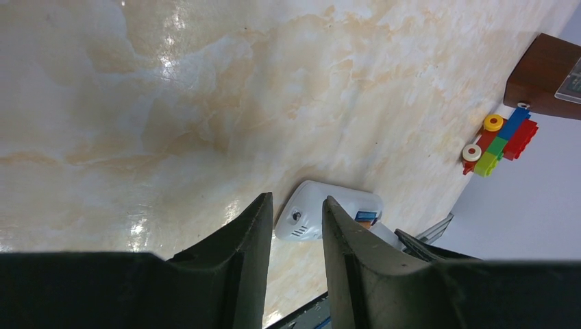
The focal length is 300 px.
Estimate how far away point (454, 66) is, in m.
0.29
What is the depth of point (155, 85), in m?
0.10
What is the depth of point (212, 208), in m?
0.15
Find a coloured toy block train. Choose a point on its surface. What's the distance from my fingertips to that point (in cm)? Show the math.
Where the fingertips would meet: at (295, 203), depth ≈ 14.9 cm
Coloured toy block train: at (503, 140), depth ≈ 48.9 cm
Ahead = object depth − fingertip depth = 48.9 − 14.9 = 34.0 cm
Right of the fingertips ≈ 34.7 cm
Down from the fingertips ≈ -6.0 cm
Total distance = √(ahead² + right² + down²) = √(34.0² + 34.7² + (-6.0)²) = 48.9 cm
